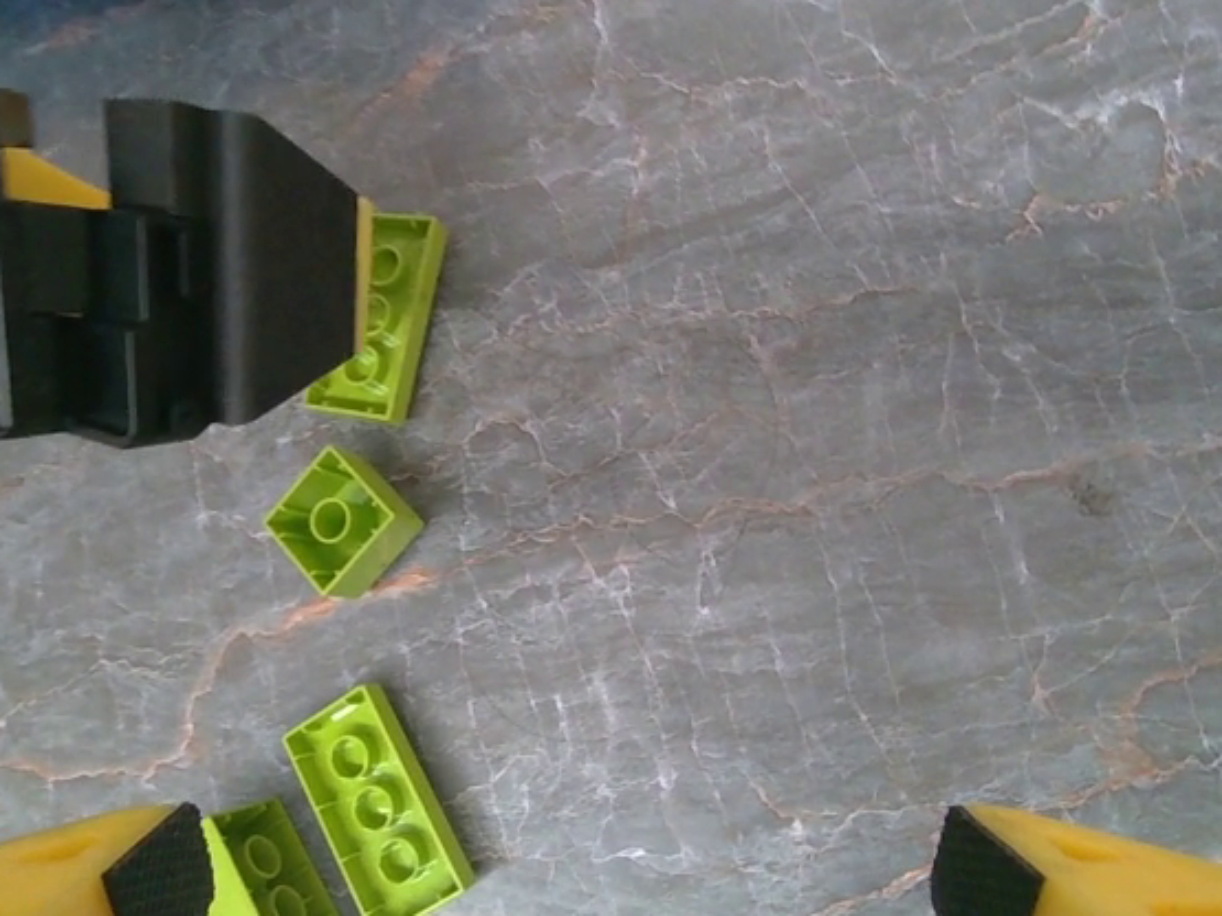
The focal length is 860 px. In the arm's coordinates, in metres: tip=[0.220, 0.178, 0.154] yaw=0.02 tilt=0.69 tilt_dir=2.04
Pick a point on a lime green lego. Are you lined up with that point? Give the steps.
Lime green lego: pixel (377, 809)
Spot straight below the gripper: (750, 733)
Offset right in the image ≈ -0.105 m
Offset up in the image ≈ -0.024 m
Image right, in the arm's axes = (cos(yaw), sin(yaw)) = (cos(0.02), sin(0.02)) = (1.000, 0.020)
Image up, in the arm's axes = (-sin(yaw), cos(yaw)) = (-0.020, 1.000)
Move = offset right × image right + offset up × image up = -0.105 × (1.000, 0.020) + (-0.024) × (-0.020, 1.000) = (-0.105, -0.026) m
Goal = tip + move = (0.220, 0.178) + (-0.105, -0.026) = (0.115, 0.152) m
Distance to move = √((-0.105)² + (-0.026)²) = 0.108 m
Lined up (within 0.02 m)? 0.108 ≥ 0.02, so no
